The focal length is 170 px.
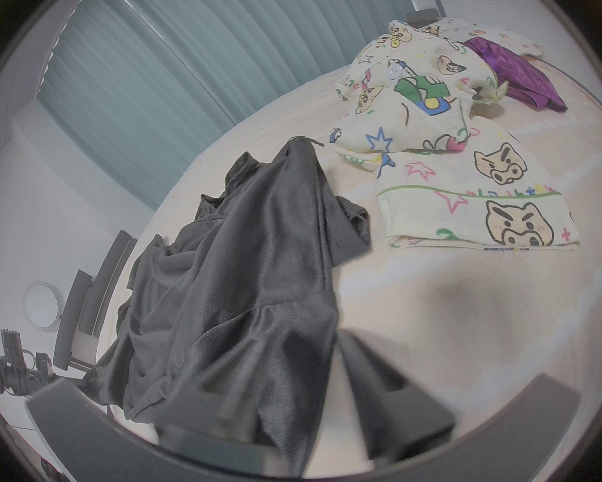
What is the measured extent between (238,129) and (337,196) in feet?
2.822

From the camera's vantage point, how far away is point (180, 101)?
0.987m

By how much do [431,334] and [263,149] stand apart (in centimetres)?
37.2

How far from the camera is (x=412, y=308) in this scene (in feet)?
0.257

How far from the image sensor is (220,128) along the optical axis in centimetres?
123.9

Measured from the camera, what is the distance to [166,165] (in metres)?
1.436

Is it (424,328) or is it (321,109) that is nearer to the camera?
(424,328)

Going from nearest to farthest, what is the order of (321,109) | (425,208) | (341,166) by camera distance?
(425,208), (341,166), (321,109)

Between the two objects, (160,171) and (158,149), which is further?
(160,171)

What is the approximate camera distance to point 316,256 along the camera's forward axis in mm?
134

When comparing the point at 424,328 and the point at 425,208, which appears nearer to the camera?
the point at 424,328

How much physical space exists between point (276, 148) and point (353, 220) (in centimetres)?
23.2

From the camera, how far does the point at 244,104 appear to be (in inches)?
43.60

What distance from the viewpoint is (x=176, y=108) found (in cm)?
101.8

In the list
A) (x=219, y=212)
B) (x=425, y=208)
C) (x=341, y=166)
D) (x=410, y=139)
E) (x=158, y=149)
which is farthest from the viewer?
(x=158, y=149)

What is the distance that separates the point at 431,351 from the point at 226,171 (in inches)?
17.57

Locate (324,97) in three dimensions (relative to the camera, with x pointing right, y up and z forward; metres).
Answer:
(0.062, 0.371, 0.370)

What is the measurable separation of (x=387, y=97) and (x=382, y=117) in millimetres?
21

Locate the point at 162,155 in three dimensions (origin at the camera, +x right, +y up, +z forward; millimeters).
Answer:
(-1383, 866, 1336)

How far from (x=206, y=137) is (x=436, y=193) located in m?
1.748

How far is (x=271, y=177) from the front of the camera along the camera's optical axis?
162mm

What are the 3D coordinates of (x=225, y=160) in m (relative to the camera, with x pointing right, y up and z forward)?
(-0.217, 0.234, 0.449)

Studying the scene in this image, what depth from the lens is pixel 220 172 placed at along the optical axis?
396 millimetres
